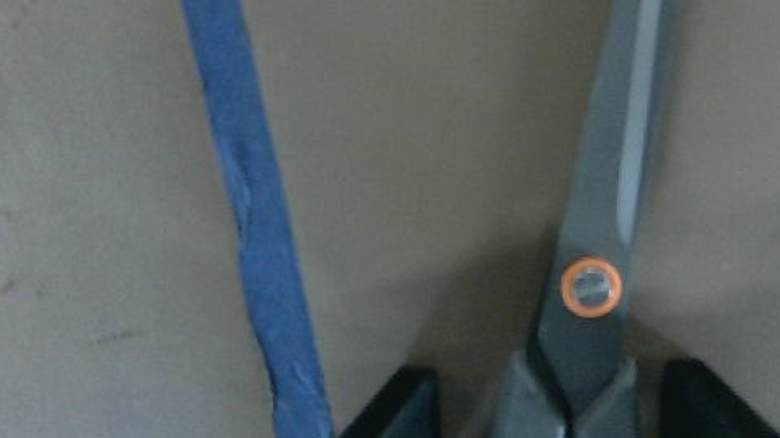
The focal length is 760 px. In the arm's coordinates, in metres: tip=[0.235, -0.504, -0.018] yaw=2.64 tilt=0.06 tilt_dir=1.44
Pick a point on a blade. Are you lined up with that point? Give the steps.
Blade: pixel (578, 348)
Where the gripper would land: (545, 394)
Error right in the picture ≈ 0.004 m
Error up in the picture ≈ 0.020 m
Picture right, in the arm's axes = (cos(yaw), sin(yaw)) = (cos(2.64), sin(2.64)) = (-0.877, 0.481)
Picture up, in the arm's axes = (-sin(yaw), cos(yaw)) = (-0.481, -0.877)
Move = error right * picture right + error up * picture up = 0.004 * (-0.877, 0.481) + 0.020 * (-0.481, -0.877) = (-0.013, -0.016) m
New position = tip + move = (0.235, -0.504) + (-0.013, -0.016) = (0.222, -0.520) m
Distance to move = sqrt((-0.013)^2 + (-0.016)^2) = 0.021 m
Lined up (within 0.02 m)? 0.021 >= 0.02, so no
